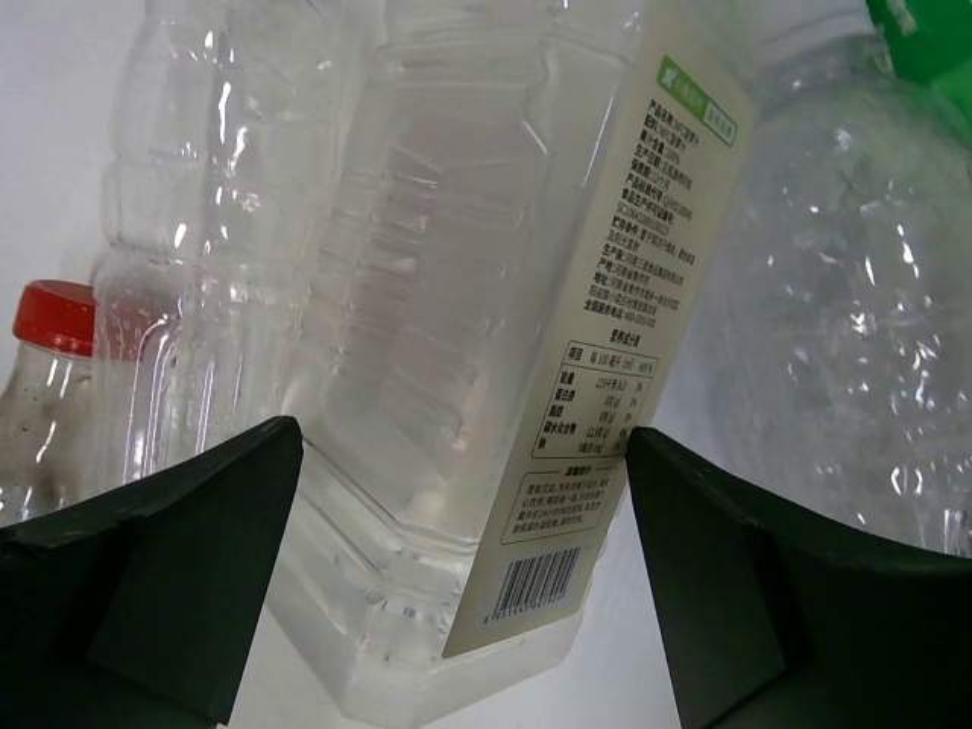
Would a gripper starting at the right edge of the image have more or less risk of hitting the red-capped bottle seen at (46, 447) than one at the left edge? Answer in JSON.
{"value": "less"}
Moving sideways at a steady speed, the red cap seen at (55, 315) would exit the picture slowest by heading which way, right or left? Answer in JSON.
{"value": "right"}
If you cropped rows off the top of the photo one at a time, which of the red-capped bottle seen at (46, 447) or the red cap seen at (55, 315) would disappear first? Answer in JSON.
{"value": "the red cap"}
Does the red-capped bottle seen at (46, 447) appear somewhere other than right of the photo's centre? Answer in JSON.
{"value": "yes"}
